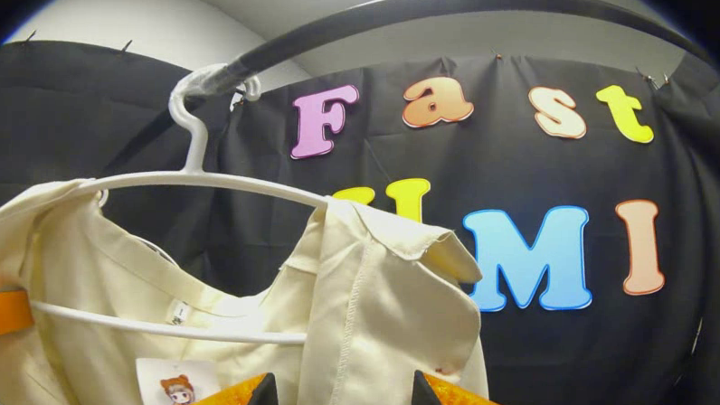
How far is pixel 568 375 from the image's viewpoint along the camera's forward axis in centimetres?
47.2

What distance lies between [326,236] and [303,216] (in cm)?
74.3

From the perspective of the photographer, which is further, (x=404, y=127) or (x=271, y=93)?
(x=271, y=93)

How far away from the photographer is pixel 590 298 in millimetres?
533

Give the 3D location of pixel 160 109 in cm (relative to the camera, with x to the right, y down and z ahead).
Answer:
(-72.6, -44.2, 85.7)

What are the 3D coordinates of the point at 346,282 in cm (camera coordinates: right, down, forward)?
(-0.7, 4.6, 14.2)

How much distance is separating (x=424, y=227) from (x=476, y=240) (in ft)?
2.001

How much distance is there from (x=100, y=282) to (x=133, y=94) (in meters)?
1.015

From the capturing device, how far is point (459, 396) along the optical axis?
0.309 ft

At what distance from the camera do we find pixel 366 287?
0.140 metres

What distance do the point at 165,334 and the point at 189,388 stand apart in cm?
4.1

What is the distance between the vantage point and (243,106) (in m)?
1.189

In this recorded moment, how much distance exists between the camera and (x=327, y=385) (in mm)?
122

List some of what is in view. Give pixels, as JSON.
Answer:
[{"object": "white hanger", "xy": [219, 181]}]

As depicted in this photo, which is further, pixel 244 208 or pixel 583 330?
pixel 244 208

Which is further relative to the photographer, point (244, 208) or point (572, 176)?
point (244, 208)

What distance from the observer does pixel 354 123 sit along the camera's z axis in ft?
3.136

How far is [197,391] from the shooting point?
11.8 cm
